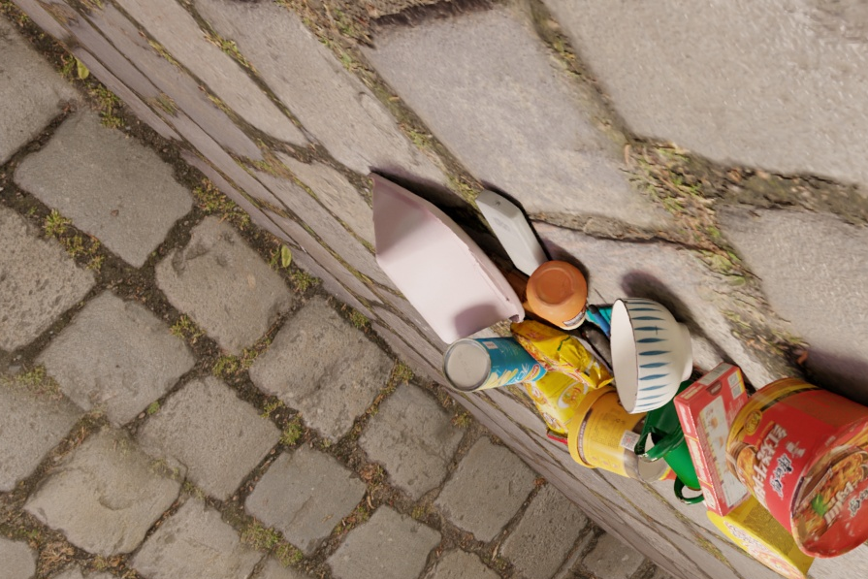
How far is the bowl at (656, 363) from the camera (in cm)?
89.5
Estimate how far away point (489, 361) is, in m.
1.182
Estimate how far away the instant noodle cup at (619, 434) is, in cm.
122.9
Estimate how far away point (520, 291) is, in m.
1.165
